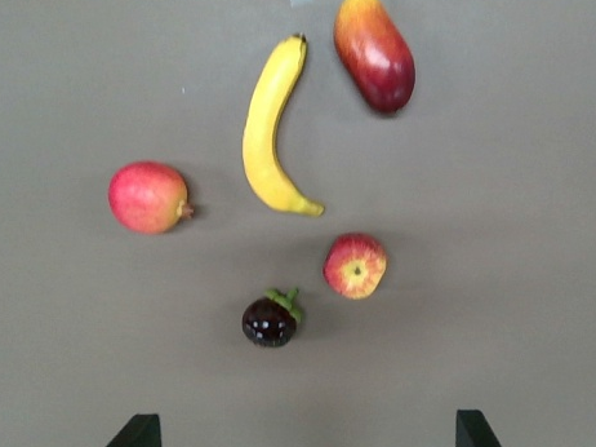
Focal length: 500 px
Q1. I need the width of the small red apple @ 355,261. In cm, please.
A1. 6.1

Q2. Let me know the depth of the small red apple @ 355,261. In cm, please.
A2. 52.4

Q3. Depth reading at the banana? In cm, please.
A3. 53.5

